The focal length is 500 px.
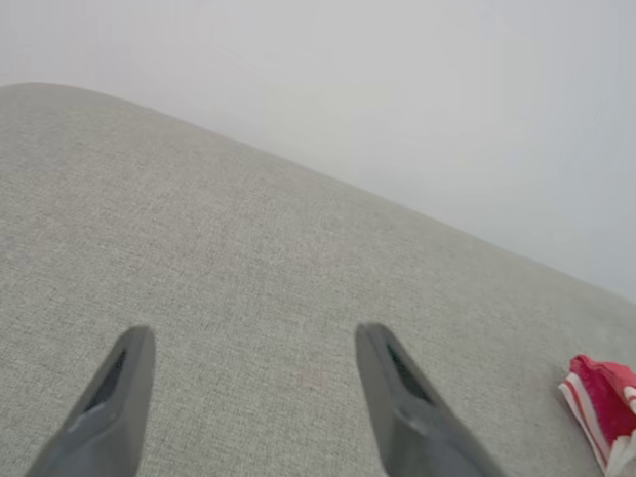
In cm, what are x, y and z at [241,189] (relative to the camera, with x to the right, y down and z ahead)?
(-6.0, -3.8, 39.4)

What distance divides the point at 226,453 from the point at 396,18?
1.660 feet

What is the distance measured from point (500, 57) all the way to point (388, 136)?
0.476 ft

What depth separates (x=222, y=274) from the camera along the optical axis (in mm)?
296

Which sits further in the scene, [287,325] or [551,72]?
[551,72]

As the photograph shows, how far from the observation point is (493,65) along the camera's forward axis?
59.3cm

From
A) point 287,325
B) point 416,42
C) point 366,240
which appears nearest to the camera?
point 287,325

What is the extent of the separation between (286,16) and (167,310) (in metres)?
0.428

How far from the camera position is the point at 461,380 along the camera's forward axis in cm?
29.7

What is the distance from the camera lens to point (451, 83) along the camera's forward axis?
1.985 ft

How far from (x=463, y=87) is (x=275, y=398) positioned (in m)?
0.480

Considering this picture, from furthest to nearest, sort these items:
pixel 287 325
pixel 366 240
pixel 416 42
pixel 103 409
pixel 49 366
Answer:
pixel 416 42
pixel 366 240
pixel 287 325
pixel 49 366
pixel 103 409

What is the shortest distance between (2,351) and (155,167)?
20.2 centimetres

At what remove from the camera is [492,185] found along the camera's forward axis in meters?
0.666

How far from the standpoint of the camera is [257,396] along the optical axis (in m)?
0.237

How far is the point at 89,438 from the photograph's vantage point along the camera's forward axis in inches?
2.92

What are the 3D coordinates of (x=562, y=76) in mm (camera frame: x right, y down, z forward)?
(268, -179, 597)

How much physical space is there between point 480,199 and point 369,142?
163 millimetres

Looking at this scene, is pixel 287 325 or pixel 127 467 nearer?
pixel 127 467

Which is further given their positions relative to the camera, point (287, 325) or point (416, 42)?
point (416, 42)

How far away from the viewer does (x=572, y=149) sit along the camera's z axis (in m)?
0.640

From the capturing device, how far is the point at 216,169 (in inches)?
16.17

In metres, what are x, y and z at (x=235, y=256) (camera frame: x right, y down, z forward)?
(-0.052, 0.012, 0.316)
